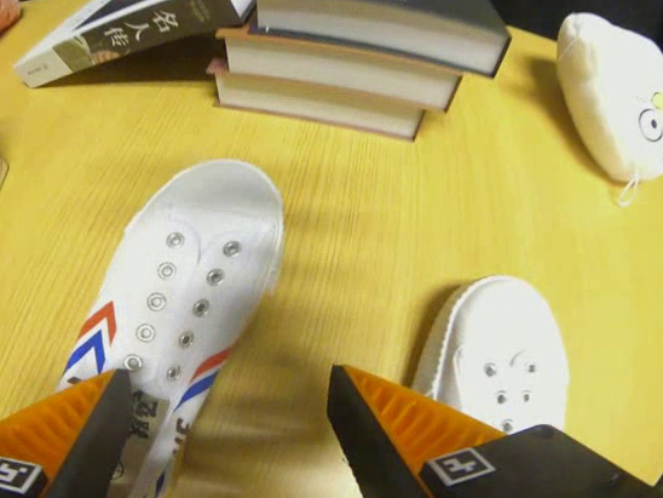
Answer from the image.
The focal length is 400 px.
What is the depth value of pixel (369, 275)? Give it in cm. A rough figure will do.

24 centimeters

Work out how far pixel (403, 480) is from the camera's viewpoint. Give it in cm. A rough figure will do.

8 centimeters

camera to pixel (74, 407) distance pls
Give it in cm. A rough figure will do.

10 centimeters

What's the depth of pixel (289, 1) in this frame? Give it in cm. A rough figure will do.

20 centimeters

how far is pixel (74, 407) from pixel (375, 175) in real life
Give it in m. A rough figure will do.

0.24 meters

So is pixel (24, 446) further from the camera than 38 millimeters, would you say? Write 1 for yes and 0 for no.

1

